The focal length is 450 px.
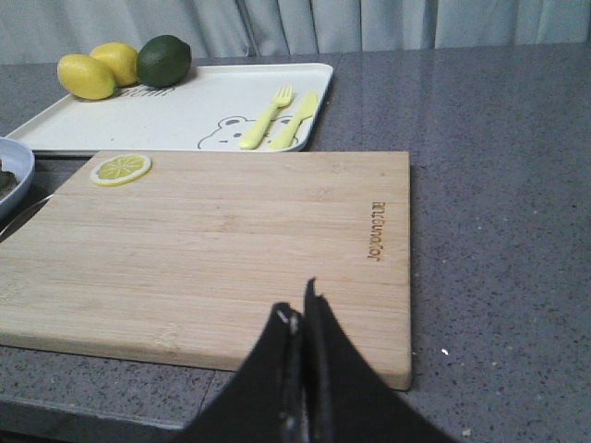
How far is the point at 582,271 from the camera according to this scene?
311 millimetres

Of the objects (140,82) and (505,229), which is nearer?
(505,229)

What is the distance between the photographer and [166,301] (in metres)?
0.306

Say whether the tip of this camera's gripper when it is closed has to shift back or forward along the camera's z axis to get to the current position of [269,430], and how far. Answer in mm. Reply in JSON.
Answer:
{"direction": "back", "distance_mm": 53}

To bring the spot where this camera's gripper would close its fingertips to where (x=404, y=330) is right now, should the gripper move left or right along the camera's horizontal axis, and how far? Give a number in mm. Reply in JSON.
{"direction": "right", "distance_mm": 63}

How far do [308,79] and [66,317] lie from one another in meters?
0.468

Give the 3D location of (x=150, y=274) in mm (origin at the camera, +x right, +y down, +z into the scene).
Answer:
(-103, 46, 329)

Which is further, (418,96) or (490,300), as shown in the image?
(418,96)

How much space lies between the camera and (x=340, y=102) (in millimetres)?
586

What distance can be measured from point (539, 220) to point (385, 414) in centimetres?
34.4

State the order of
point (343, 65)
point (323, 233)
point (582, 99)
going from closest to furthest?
point (323, 233) → point (582, 99) → point (343, 65)

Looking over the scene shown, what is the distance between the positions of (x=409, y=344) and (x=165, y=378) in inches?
5.75

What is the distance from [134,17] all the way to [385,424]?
0.860 m

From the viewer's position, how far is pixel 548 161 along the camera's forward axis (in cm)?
42.6

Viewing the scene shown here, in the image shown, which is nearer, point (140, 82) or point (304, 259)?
point (304, 259)

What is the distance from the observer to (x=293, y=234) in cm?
34.9

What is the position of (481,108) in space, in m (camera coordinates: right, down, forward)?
(0.219, -0.119, 0.531)

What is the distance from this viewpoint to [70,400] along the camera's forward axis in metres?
0.272

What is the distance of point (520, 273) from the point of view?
315 mm

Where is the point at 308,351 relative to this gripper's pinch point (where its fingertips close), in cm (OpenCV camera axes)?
(0.0, -0.4, -2.5)

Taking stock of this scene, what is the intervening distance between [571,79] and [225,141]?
43.5 cm

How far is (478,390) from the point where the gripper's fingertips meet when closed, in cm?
17.8

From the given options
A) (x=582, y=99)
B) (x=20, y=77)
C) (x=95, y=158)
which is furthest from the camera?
(x=20, y=77)

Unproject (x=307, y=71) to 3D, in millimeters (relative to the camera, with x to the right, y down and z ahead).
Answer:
(21, -205, 671)

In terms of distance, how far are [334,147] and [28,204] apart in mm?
317

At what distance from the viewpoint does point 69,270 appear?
1.122ft

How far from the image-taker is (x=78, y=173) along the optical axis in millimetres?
464
